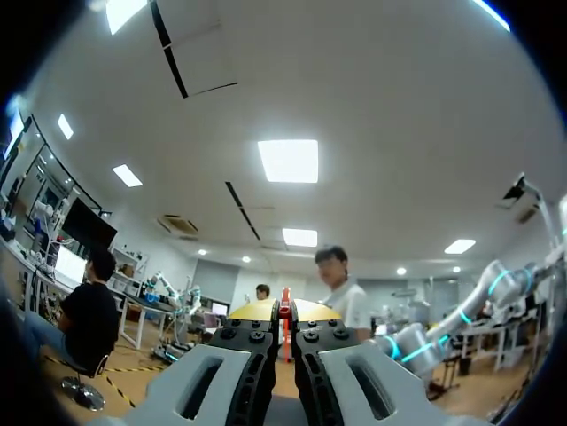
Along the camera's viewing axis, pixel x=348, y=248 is 3.6 m out.
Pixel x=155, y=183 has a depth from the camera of 2.6 m.
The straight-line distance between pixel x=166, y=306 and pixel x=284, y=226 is 2.6 m.
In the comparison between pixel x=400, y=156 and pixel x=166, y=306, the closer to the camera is pixel x=400, y=156.
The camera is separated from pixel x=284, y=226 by 3.2 m.
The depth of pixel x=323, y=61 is 1.0 m.
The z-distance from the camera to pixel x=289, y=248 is 4.0 m.
